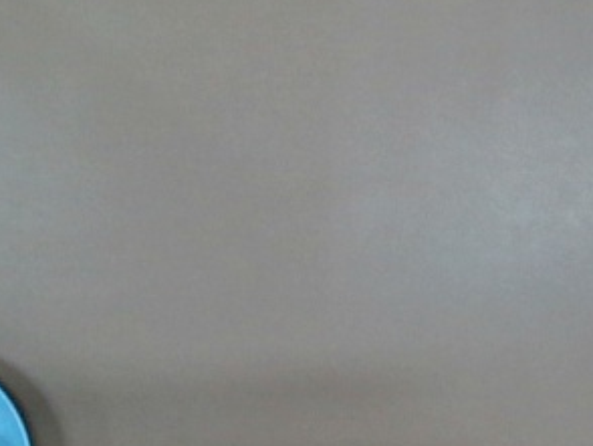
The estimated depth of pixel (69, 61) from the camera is 27.4 inches.
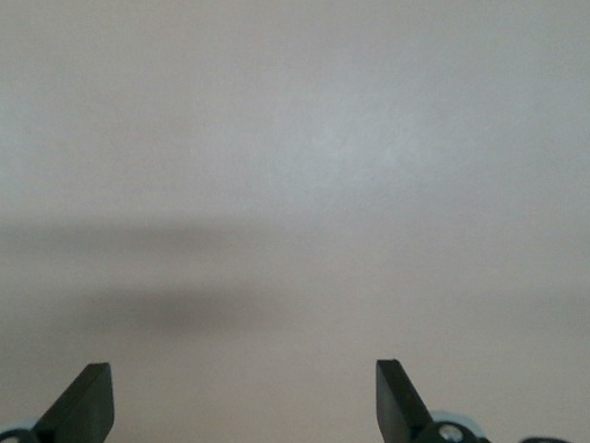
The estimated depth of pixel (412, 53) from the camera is 17.1 inches.
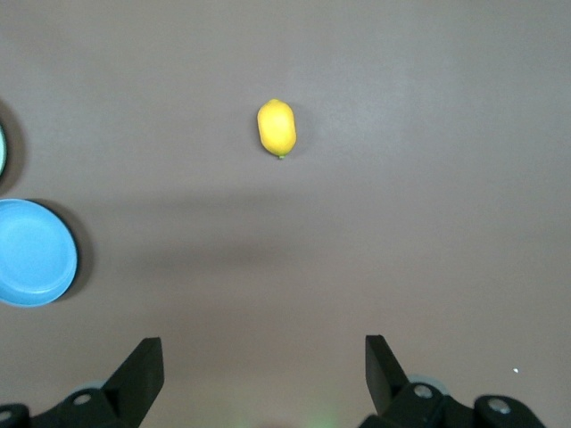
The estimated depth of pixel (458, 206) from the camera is 23.8 inches.
